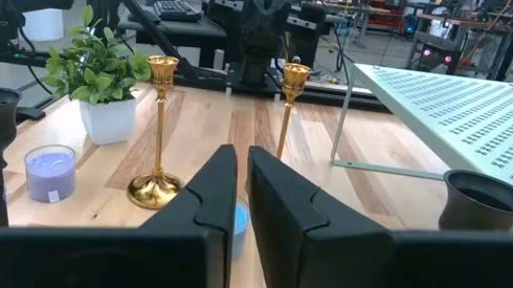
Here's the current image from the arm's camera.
> To bring the purple candle jar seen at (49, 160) within the gripper's grasp, should the gripper travel toward the camera image's right side?
No.
> In pixel coordinates with the origin at the top-left and y increasing downward, which has the smaller y value: the plant or the purple candle jar?
The plant.
> Would the right arm have the shorter reach to the purple candle jar, if arms stood at the photo's left and right edges?
No.
> Would telling the robot to swing its gripper leftward in the camera frame send it toward it or away from it, with respect to the plant?
Toward it.
